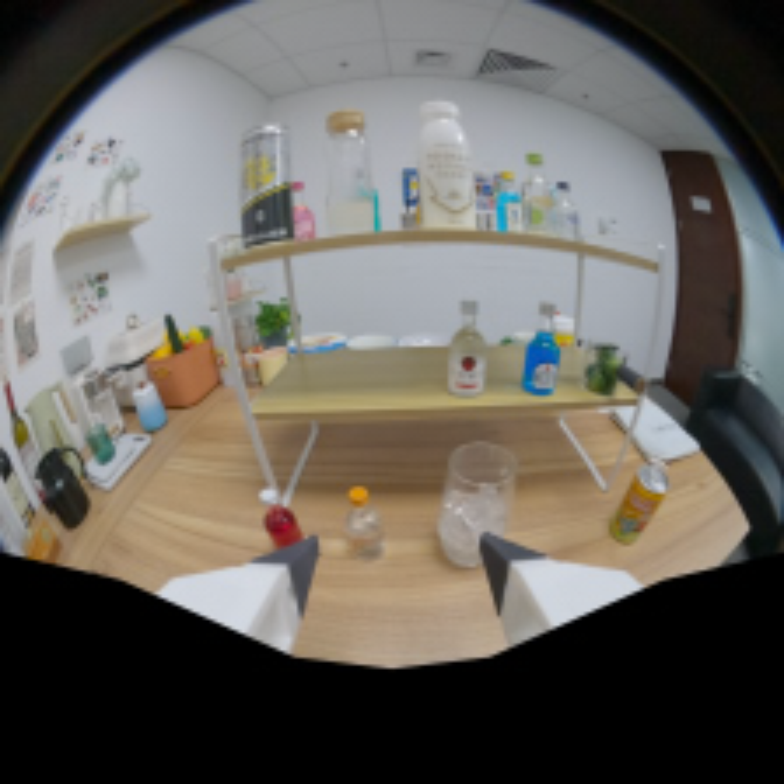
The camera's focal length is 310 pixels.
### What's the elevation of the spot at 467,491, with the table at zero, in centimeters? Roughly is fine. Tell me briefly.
Its height is 12 cm.

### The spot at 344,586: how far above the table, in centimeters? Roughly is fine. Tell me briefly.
It's 0 cm up.

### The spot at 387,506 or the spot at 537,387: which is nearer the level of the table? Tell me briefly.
The spot at 387,506 is lower.

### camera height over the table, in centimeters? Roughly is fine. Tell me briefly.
It's 31 cm up.

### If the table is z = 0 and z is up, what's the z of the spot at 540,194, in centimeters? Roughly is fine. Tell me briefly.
Its height is 37 cm.

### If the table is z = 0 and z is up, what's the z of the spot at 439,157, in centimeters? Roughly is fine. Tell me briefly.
It's 40 cm up.

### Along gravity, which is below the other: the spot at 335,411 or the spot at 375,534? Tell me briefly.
The spot at 375,534 is lower.

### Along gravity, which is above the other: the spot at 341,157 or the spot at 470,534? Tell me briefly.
The spot at 341,157 is higher.

